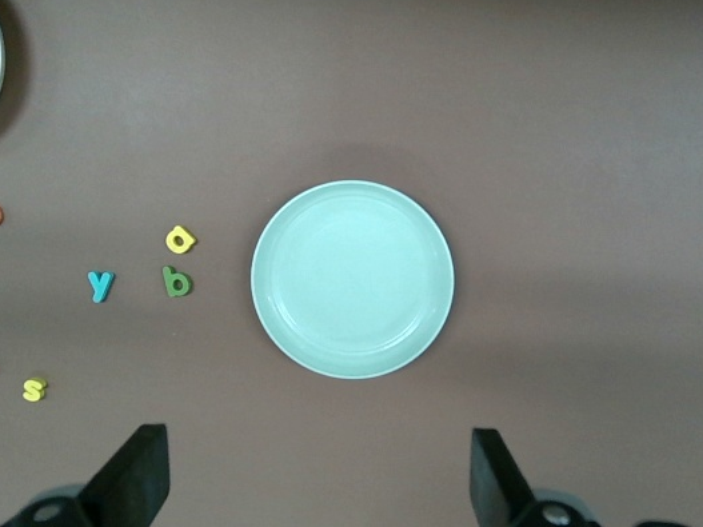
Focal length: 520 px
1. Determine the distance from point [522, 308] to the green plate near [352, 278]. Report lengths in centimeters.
18 cm.
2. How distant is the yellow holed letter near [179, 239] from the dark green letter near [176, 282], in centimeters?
5 cm.
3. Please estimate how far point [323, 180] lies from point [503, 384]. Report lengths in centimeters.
28 cm.
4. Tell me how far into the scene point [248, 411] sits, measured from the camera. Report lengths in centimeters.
56 cm.
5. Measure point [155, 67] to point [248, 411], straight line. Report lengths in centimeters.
37 cm.
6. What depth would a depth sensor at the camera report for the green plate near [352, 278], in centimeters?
53 cm.
